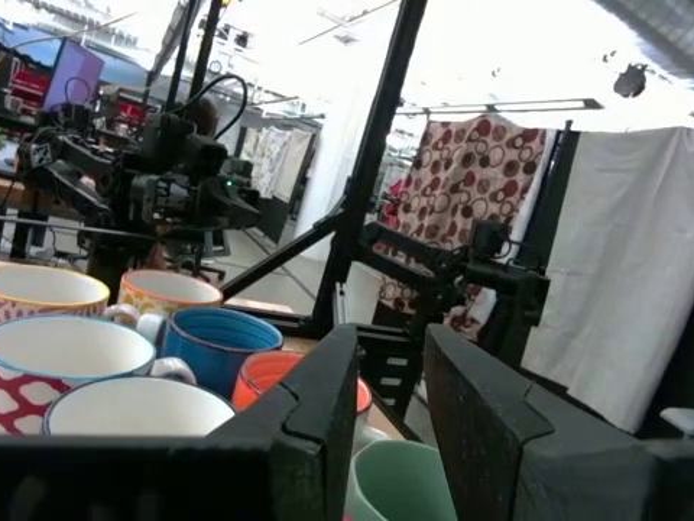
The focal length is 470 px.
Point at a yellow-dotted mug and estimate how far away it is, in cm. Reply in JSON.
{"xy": [159, 291], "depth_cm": 39.0}
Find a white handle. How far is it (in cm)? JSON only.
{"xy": [175, 366], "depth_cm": 29.4}
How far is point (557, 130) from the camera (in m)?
2.549
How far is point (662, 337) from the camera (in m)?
1.955
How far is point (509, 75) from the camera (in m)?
4.229
